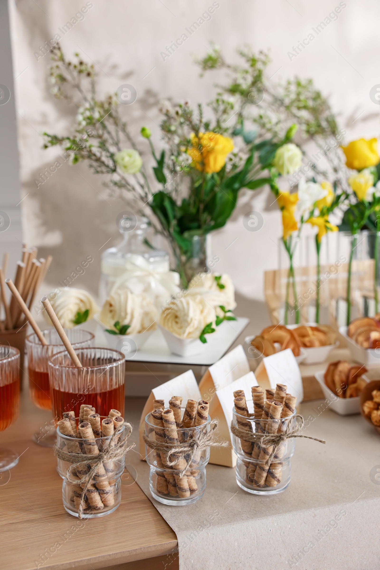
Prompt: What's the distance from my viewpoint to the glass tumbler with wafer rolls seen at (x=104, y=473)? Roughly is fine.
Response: 3 feet.

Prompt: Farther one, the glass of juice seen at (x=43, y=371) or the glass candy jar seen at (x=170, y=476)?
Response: The glass of juice.

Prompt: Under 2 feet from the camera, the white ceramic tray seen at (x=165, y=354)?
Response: No.

